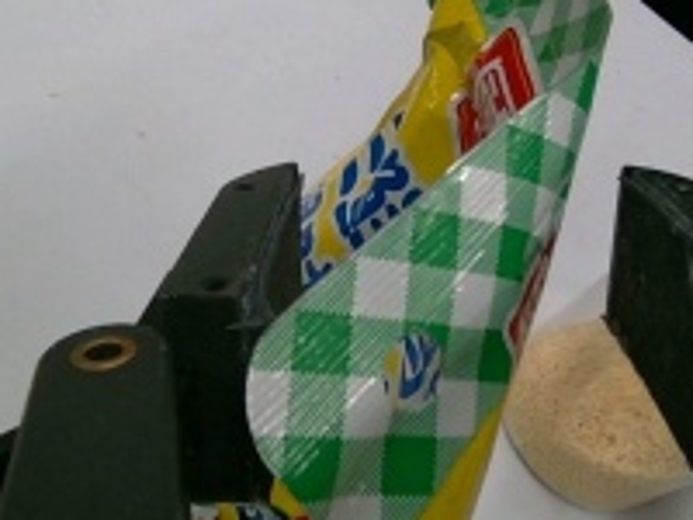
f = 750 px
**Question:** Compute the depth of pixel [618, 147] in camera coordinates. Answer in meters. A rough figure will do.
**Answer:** 0.43 meters

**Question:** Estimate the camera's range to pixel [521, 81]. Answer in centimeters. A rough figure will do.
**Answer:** 12 centimeters

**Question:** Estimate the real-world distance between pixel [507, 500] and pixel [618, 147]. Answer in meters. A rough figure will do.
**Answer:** 0.23 meters

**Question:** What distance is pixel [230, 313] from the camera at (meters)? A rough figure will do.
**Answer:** 0.08 meters

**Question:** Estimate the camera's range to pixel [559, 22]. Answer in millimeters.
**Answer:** 116 millimeters

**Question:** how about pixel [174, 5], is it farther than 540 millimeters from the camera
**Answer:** no

